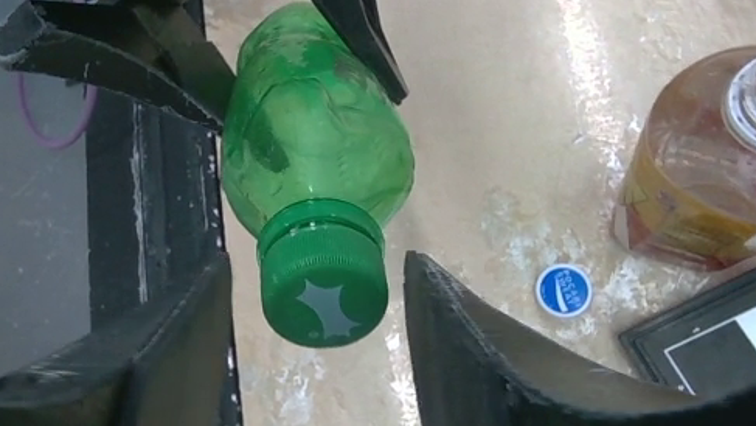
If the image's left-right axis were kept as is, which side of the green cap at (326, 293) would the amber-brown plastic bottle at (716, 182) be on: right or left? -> right
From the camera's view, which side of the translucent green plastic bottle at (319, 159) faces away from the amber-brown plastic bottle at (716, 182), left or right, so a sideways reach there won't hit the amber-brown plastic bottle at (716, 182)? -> left
